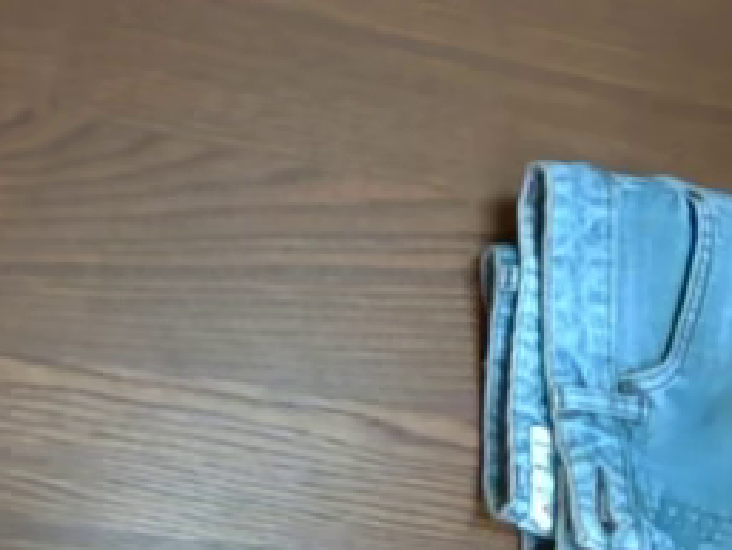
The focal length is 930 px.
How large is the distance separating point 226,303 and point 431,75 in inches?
7.14

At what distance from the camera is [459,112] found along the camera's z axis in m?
0.522

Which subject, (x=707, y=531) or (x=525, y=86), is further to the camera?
(x=525, y=86)

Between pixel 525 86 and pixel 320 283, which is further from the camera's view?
pixel 525 86

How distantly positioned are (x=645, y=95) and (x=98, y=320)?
35.0cm

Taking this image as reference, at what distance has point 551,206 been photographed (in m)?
0.475

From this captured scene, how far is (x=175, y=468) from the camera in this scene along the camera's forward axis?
40.5 centimetres

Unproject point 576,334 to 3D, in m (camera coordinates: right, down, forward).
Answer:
(0.101, 0.030, 0.459)

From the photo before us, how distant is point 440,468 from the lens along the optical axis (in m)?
0.447

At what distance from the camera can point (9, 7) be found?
0.454 metres

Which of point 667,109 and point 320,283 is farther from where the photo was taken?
point 667,109

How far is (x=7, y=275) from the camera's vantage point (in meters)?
0.409

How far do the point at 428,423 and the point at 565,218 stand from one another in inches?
4.86

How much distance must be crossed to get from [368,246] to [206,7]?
15.3cm

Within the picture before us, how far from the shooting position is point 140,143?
452 mm

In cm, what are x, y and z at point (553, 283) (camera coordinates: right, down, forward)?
(9.0, 0.5, 46.2)

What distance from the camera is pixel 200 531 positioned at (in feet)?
1.310

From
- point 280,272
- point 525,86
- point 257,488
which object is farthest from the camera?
point 525,86

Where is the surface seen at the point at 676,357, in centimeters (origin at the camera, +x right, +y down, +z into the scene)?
(15.5, 4.2, 47.9)

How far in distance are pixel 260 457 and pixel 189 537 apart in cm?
4.9

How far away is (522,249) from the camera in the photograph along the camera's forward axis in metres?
0.467

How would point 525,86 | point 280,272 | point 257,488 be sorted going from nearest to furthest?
point 257,488 → point 280,272 → point 525,86

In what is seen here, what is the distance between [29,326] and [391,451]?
0.178 meters
